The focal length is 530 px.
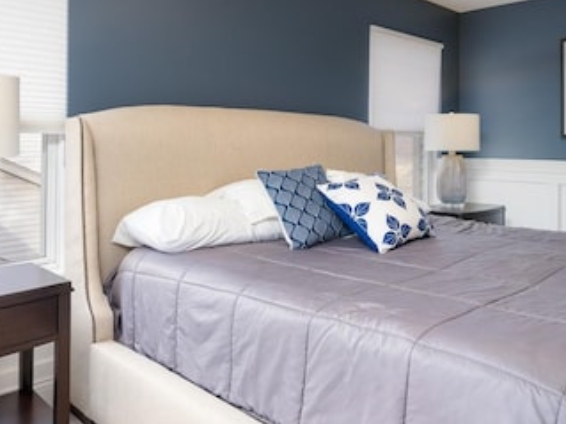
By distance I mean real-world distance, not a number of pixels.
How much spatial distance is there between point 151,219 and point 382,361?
1.34 meters

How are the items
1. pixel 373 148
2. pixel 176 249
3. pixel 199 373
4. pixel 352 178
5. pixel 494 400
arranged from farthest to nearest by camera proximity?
pixel 373 148
pixel 352 178
pixel 176 249
pixel 199 373
pixel 494 400

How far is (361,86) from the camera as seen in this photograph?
3.93 m

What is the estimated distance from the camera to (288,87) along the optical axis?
3.49 metres

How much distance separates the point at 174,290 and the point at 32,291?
45cm

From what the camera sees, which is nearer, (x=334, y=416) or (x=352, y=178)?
(x=334, y=416)

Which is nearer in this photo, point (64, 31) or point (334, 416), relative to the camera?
point (334, 416)

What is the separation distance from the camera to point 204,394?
1.82 m

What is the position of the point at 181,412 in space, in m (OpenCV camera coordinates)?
(-0.31, 0.63, 1.81)

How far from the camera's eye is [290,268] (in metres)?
1.97

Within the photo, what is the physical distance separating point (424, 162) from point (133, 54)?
279 centimetres

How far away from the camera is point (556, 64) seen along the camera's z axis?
13.4 feet

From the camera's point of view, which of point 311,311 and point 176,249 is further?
point 176,249

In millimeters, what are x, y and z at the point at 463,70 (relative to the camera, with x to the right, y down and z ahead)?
(1734, -1356, 4775)

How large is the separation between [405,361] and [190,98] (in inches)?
86.9

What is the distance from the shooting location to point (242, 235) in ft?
8.01

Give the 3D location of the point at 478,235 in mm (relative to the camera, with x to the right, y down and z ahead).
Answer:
(993, 117, 2591)

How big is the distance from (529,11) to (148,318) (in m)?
3.98

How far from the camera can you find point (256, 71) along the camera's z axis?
10.9 ft

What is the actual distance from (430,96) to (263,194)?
2.59 meters

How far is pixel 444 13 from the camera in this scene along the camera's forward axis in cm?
458

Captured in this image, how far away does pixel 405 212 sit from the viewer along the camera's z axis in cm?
245

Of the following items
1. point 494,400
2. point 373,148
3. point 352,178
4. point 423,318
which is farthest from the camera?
point 373,148
